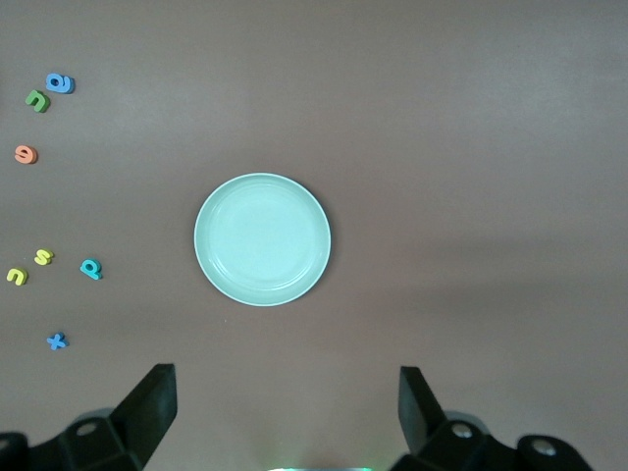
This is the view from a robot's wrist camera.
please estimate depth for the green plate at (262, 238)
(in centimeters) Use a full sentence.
From the lens, the green plate at (262, 238) is about 57.4 cm away.
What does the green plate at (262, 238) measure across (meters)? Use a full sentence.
The real-world width of the green plate at (262, 238) is close to 0.202 m.
